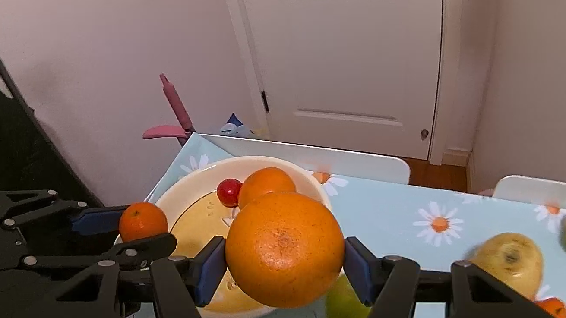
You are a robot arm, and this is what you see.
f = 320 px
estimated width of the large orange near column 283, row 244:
2 inches.
